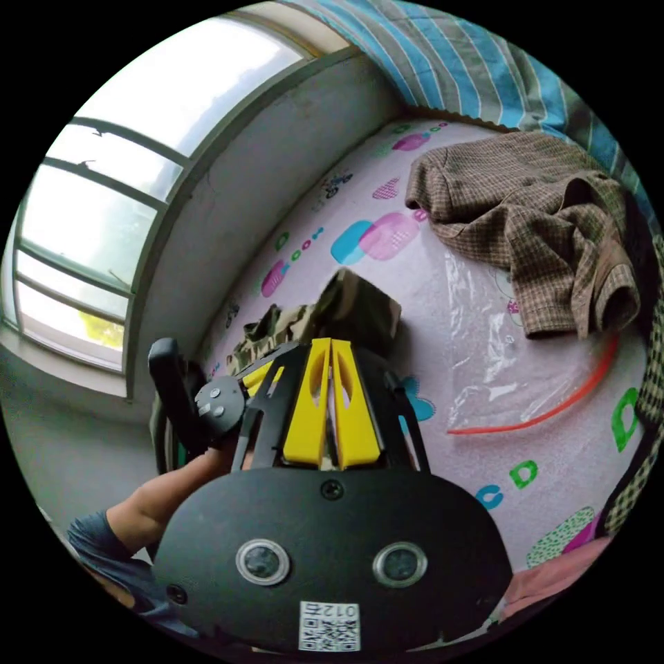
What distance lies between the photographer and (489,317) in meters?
0.226

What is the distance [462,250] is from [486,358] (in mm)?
171

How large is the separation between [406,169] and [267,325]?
0.595 meters

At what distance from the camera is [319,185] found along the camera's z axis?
638 millimetres

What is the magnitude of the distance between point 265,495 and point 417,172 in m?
0.435

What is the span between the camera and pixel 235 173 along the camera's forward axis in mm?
507

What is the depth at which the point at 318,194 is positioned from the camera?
2.035 ft

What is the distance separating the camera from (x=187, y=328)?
2.928 feet

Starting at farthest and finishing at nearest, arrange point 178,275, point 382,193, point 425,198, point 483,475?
1. point 178,275
2. point 382,193
3. point 425,198
4. point 483,475

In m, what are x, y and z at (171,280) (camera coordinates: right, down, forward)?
(-0.737, -0.253, 0.675)

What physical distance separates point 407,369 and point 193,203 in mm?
876

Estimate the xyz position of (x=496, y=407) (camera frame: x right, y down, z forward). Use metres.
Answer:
(0.216, 0.094, 0.190)

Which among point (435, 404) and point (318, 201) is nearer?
point (435, 404)

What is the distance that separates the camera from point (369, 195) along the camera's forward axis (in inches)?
17.83

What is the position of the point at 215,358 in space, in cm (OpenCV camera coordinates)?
(-54.0, 10.2, 78.7)

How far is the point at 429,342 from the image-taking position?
275mm

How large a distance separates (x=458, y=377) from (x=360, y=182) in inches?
23.72

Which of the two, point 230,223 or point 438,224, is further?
point 230,223

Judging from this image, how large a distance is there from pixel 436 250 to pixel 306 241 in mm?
399

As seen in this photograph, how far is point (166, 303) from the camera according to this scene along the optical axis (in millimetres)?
736

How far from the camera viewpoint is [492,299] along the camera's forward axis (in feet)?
0.747

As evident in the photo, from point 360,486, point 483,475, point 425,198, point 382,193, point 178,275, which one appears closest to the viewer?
point 360,486

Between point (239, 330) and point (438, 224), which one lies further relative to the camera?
point (239, 330)
